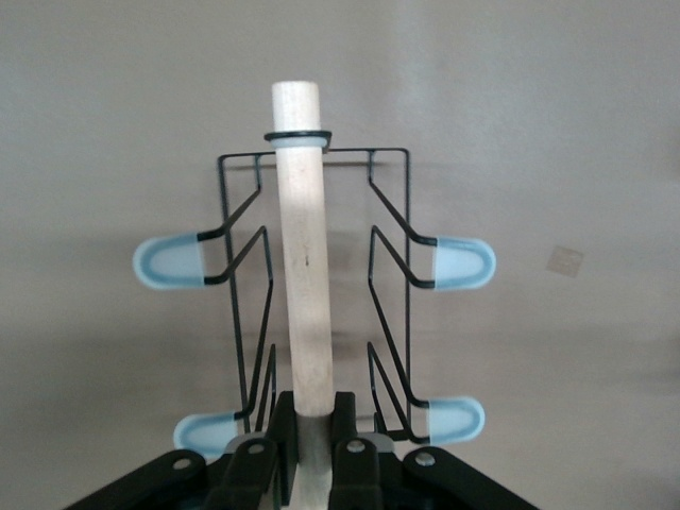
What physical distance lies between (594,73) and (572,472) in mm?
366

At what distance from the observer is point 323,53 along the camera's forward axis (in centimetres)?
31.9

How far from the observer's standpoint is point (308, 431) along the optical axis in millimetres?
140

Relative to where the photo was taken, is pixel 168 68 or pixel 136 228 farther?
pixel 136 228

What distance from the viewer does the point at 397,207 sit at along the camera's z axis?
0.344m

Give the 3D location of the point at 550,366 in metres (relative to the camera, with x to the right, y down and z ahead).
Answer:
(0.191, 0.098, 0.377)

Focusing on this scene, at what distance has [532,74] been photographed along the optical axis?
0.329 metres

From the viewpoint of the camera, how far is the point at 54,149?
1.059 ft

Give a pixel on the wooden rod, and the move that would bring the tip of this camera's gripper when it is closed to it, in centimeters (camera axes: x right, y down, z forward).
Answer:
[301,256], offset (-0.3, -6.3, -3.8)

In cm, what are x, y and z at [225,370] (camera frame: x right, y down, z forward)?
(-10.4, 9.8, 36.4)

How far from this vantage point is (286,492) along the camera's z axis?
0.128 meters

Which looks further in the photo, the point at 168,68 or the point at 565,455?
the point at 565,455

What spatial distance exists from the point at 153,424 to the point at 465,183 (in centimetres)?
34.8

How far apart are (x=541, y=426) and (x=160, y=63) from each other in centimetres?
45.8

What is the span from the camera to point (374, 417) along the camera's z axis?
1.222 feet

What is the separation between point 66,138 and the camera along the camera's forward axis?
322mm

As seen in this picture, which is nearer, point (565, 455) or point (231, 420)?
point (231, 420)

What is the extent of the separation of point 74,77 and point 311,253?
11.99 inches
